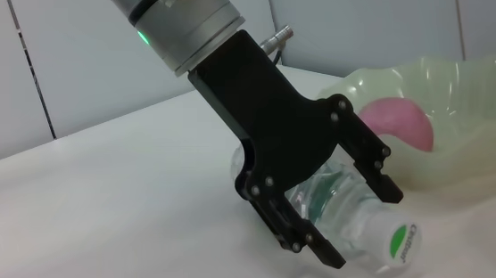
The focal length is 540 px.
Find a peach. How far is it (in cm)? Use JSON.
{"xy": [398, 121], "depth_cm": 46.4}
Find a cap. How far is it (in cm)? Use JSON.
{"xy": [398, 243], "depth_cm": 32.8}
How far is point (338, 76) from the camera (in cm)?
84.3
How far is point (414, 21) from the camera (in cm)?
66.2
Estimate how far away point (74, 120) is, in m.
0.835
